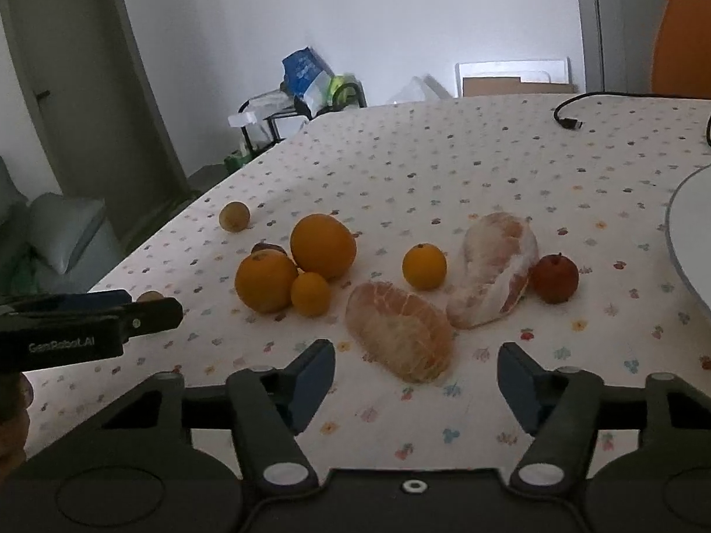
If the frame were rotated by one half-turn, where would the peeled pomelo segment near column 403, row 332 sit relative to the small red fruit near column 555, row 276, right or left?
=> right
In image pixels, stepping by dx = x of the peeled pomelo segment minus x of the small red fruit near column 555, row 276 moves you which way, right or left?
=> left
